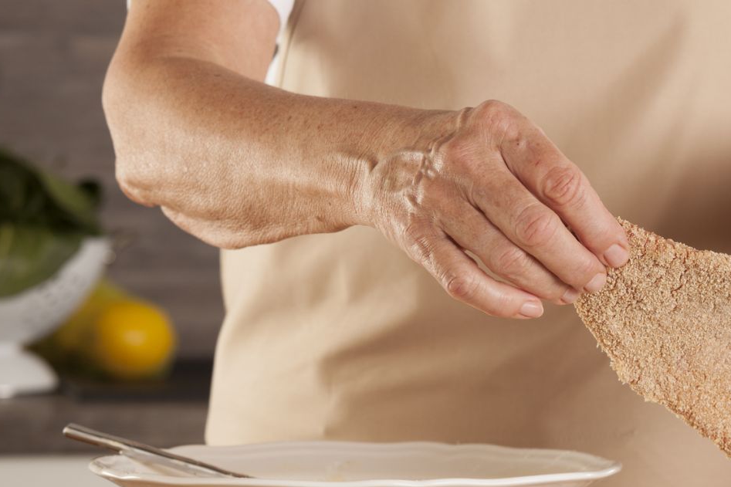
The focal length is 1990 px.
The true length of the plate rim, not its pixel size, is 27.0 centimeters.
In camera coordinates, the plate rim has a depth of 94.2 centimeters.
